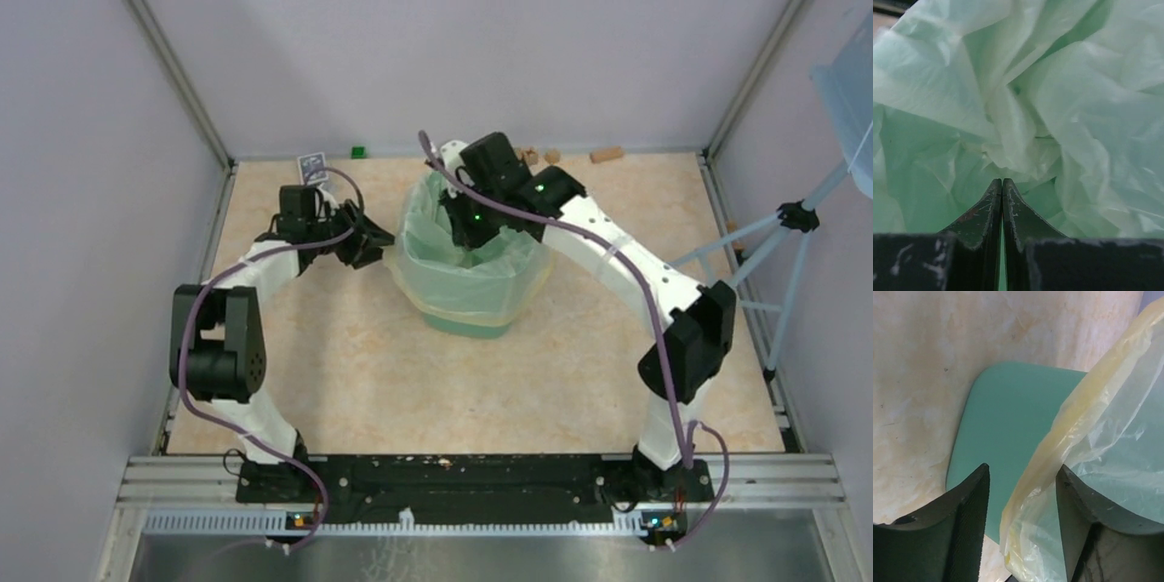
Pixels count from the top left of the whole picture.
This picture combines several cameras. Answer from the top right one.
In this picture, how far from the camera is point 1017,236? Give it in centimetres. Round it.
Approximately 7 cm.

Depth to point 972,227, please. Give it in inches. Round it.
I'd estimate 3 in.

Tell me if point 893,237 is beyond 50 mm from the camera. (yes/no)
No.

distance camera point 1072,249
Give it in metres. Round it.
0.03 m or so.

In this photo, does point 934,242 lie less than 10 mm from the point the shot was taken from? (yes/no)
No.

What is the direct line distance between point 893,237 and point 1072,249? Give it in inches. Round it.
It's about 1 in.

